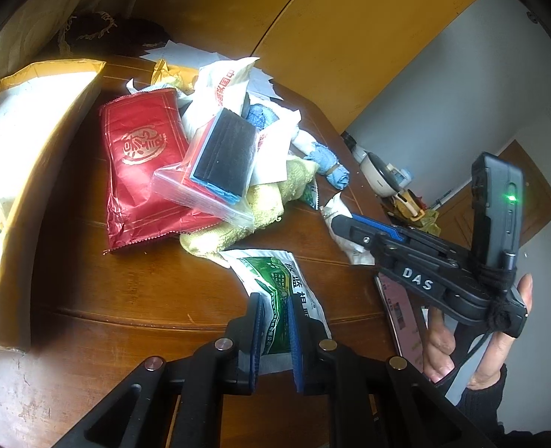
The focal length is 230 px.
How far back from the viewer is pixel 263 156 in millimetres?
173

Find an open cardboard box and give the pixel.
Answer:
[27, 139]

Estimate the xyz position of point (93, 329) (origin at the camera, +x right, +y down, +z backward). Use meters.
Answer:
(-0.102, 0.056, -0.088)

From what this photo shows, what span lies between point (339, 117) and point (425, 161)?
145.3 cm

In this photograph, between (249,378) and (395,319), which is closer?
(249,378)

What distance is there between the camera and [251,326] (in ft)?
0.283

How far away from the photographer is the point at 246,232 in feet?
0.541

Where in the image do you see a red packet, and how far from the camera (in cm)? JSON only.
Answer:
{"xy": [143, 169], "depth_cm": 13.6}

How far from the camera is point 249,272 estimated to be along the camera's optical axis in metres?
0.121

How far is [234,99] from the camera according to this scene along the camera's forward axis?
0.202 m

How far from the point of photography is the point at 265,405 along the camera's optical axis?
0.116 metres

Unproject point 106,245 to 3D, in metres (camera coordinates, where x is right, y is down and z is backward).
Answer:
(-0.110, 0.012, -0.120)

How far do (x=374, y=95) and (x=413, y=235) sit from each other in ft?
2.328

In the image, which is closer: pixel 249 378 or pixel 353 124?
pixel 249 378

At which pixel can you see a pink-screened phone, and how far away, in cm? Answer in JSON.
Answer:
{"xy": [398, 311], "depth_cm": 24.3}

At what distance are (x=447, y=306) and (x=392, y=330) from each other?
0.477ft

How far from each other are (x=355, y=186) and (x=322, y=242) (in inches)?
8.54

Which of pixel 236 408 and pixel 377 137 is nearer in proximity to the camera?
pixel 236 408

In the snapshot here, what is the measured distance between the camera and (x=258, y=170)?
0.166m

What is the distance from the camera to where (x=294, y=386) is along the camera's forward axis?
0.134 m
